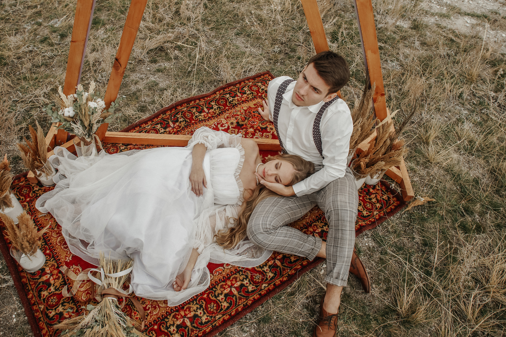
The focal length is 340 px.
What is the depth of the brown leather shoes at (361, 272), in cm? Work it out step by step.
Endpoints: (354, 246), (368, 293)
Actual span: about 23.6 cm
Apparent span = sqrt((368 - 354)^2 + (293 - 246)^2) = 49 px
Distance = focal length * actual span / apparent span = 340 * 23.6 / 49 = 163.8 cm
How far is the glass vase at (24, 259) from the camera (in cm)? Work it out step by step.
Endpoints: (10, 255), (44, 255)
Actual span: about 16.1 cm
Apparent span = 44 - 10 = 34 px
Distance = focal length * actual span / apparent span = 340 * 16.1 / 34 = 161.0 cm
